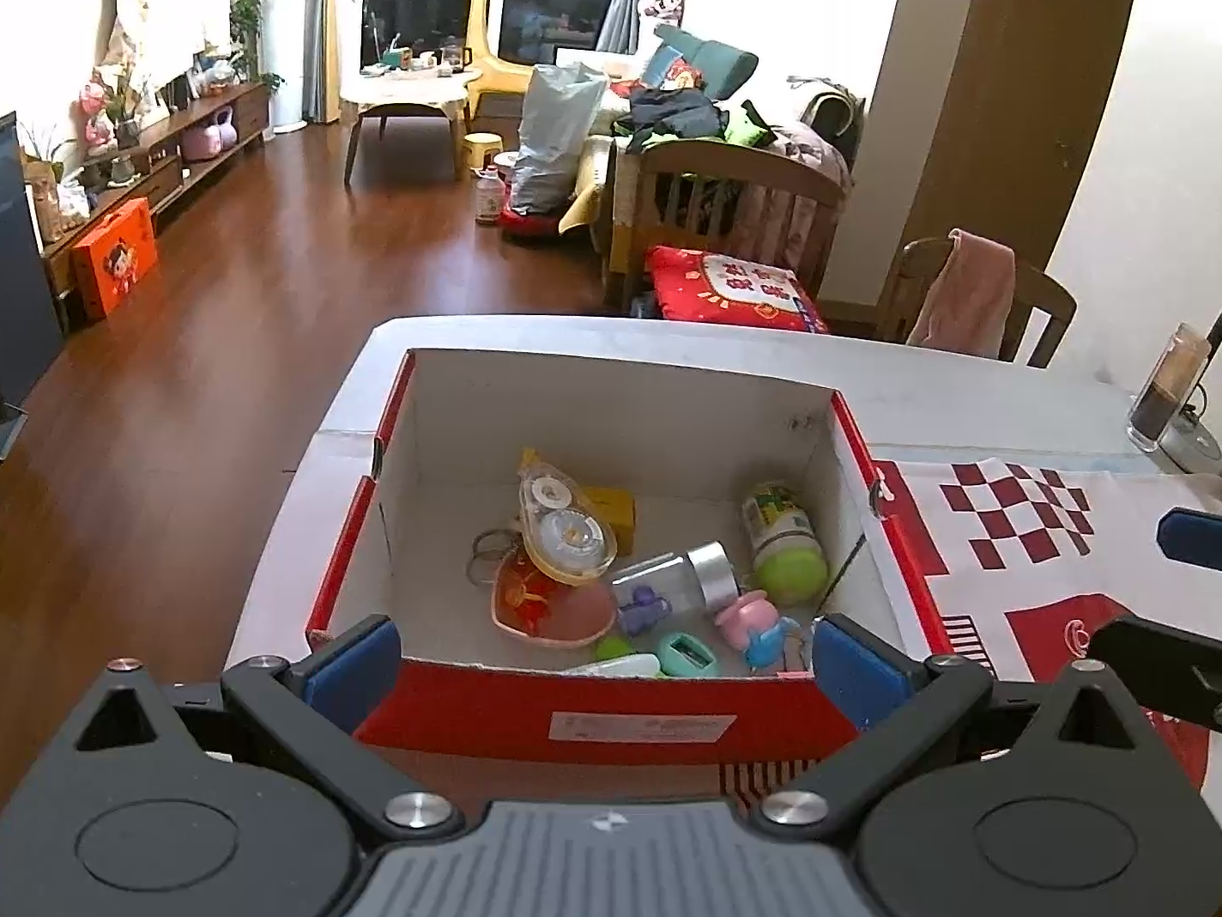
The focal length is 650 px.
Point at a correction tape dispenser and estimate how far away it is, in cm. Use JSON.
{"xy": [566, 525], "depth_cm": 35.6}
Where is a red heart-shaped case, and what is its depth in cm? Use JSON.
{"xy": [550, 608], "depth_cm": 35.4}
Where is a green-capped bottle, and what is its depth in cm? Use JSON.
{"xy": [787, 539], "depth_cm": 39.0}
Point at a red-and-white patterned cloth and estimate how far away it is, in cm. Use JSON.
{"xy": [1044, 531], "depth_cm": 47.9}
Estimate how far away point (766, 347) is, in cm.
65.5
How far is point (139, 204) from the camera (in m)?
1.917
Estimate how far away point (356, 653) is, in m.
0.113
